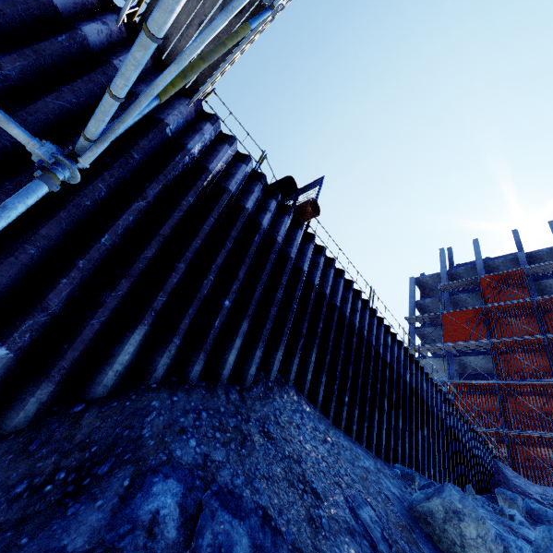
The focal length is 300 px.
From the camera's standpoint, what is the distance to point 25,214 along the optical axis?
3.38m

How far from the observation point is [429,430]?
10.3m

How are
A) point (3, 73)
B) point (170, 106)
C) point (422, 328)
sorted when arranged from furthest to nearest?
point (422, 328) → point (170, 106) → point (3, 73)

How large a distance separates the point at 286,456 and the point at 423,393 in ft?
28.9

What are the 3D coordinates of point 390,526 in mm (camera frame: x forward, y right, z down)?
(3868, 1498, 3299)

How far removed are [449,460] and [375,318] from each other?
6827 millimetres

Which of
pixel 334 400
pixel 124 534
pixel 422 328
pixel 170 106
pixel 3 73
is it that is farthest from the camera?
pixel 422 328

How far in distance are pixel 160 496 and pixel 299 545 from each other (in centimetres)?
140

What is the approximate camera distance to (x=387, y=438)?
8.09 metres

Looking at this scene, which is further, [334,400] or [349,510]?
[334,400]

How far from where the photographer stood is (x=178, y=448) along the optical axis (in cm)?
304

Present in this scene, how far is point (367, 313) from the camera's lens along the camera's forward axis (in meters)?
8.86

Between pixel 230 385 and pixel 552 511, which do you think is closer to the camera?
pixel 230 385

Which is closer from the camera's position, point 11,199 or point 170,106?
point 11,199

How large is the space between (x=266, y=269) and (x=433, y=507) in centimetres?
472

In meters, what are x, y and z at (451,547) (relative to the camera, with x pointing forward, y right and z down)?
(4.21, 2.52, 3.90)

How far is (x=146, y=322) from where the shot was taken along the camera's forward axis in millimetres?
3943

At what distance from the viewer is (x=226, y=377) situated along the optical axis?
466cm

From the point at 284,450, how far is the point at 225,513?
1450 millimetres

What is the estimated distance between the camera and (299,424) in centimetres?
474

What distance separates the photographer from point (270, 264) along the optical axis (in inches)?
240

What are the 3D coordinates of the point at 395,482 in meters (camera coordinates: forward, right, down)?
(6.00, 2.43, 4.21)

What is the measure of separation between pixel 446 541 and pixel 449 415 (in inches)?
377
